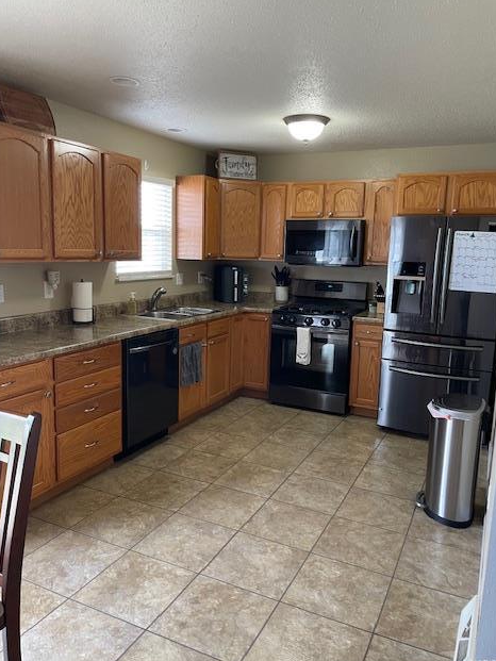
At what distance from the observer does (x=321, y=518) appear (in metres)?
2.91

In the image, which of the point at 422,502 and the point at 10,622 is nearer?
the point at 10,622

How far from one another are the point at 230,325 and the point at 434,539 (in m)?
2.66

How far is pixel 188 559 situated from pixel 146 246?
9.42ft

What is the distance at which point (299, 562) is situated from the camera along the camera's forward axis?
2498 millimetres

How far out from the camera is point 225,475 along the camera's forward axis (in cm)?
341

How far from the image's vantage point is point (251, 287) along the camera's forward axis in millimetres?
5648

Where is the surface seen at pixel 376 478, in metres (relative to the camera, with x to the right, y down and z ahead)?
(0.87, 1.00, 3.44)

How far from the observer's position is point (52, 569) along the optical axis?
2.37 meters

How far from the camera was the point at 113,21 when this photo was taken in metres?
2.22

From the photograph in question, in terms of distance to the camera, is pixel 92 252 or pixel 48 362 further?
pixel 92 252

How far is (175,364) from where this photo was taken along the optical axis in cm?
396

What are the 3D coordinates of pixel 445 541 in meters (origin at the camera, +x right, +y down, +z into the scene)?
(1.06, 1.13, 2.74)

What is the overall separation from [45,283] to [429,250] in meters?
2.88

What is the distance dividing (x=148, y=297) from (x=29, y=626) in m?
2.98

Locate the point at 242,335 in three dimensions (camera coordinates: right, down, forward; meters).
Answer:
(-0.06, 0.05, 5.03)

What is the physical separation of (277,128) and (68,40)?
6.59 feet

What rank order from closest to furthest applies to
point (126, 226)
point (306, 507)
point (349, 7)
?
1. point (349, 7)
2. point (306, 507)
3. point (126, 226)

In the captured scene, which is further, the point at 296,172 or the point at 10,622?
the point at 296,172

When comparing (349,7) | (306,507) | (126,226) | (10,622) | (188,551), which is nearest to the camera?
(10,622)

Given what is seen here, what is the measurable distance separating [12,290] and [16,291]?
0.03 m

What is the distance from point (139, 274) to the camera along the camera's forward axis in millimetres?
4468

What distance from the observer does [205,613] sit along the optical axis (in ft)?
6.97
